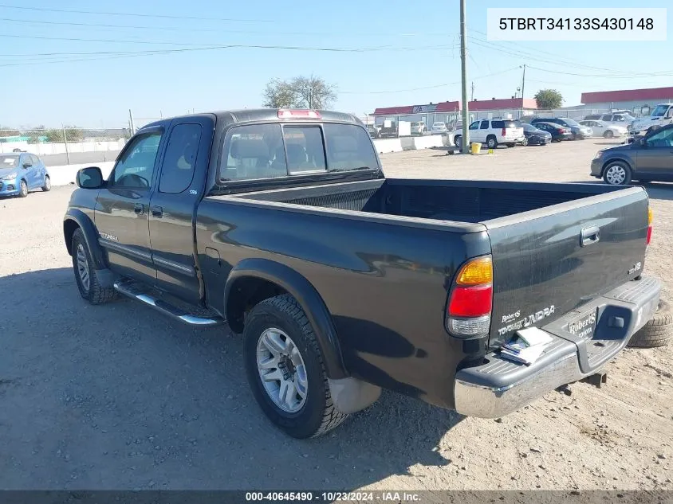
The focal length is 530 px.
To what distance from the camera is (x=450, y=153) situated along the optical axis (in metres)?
28.6

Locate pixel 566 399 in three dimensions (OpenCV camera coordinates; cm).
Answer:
(156, 100, 357)

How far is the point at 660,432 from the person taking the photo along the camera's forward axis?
3137 mm

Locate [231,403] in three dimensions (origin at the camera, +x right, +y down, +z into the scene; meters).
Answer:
(-0.74, 1.06, 3.68)

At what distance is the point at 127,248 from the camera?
4783 mm

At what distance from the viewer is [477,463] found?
2.95 m

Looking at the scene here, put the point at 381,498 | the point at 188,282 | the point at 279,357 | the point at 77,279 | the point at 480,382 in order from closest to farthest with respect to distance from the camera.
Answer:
the point at 480,382
the point at 381,498
the point at 279,357
the point at 188,282
the point at 77,279

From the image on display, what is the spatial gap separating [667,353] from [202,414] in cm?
356

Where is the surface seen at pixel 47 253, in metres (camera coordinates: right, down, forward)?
(-4.56, 0.03, 8.29)

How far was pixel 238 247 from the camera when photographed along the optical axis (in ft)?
11.0

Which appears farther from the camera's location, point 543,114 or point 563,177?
point 543,114

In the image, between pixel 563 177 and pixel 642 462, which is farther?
pixel 563 177

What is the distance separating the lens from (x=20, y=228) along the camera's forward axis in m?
10.5

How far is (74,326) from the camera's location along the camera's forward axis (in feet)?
16.9

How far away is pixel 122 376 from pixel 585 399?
3.41m

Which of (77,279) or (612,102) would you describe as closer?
(77,279)

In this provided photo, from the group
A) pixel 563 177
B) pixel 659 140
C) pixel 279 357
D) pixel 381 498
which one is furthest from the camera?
pixel 563 177

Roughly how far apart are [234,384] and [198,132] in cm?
192

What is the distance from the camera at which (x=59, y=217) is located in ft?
38.5

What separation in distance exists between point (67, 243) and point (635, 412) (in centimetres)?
589

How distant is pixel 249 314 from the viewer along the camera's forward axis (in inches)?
134

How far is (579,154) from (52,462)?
2510 centimetres

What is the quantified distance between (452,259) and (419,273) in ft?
0.57
